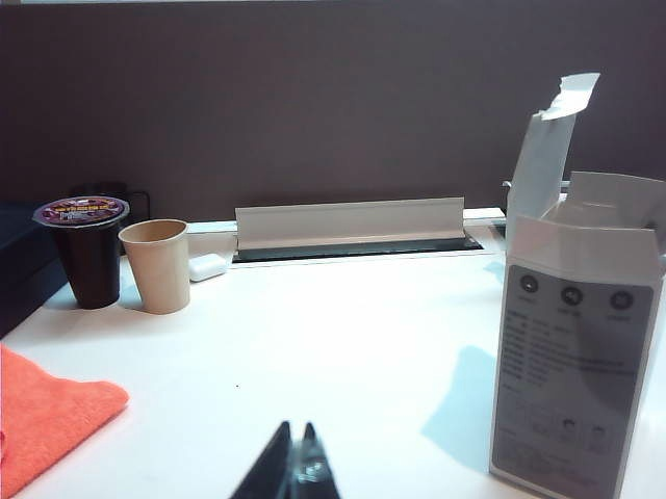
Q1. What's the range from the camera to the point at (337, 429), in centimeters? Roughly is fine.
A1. That's 38 centimeters.

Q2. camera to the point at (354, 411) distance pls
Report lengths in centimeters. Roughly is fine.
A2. Estimated at 40 centimeters.

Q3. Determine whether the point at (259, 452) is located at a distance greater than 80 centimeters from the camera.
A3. no

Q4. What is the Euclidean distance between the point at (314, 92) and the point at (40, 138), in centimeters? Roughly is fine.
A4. roughly 41 centimeters

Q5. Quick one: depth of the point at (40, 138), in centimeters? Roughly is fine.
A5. Approximately 70 centimeters.

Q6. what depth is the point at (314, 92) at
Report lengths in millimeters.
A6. Estimated at 714 millimeters.

